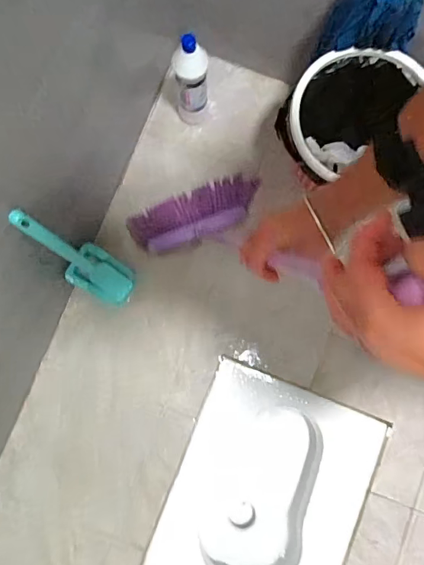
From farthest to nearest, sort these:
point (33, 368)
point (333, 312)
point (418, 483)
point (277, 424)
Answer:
point (277, 424) > point (418, 483) > point (33, 368) > point (333, 312)

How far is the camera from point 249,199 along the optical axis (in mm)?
1081

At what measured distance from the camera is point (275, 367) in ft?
3.48

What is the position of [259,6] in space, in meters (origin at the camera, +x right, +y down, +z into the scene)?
(0.095, -0.556, 0.878)

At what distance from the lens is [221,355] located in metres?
1.04

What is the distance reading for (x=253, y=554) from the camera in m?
1.12

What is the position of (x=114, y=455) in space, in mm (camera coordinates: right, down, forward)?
(-230, 409, 1024)

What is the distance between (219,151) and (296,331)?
1.626 ft

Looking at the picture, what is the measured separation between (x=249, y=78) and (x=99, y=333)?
28.26 inches

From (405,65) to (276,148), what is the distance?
346 mm

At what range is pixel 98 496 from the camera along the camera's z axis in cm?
100.7

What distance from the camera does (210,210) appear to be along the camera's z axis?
107.1 cm

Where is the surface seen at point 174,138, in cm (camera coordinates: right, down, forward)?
(-9.4, -36.3, 109.1)

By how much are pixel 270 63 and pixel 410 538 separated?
1.16 meters

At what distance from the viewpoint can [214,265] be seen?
42.77 inches

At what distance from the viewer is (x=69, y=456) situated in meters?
1.02

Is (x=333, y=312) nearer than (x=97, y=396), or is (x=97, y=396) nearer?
(x=333, y=312)

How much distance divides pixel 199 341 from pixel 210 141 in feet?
1.65

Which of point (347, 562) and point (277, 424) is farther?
point (277, 424)

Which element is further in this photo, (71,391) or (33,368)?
(71,391)

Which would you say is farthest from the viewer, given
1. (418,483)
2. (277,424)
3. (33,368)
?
(277,424)

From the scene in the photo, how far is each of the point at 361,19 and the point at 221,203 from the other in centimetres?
48.3

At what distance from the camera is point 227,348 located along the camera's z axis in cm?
105.9
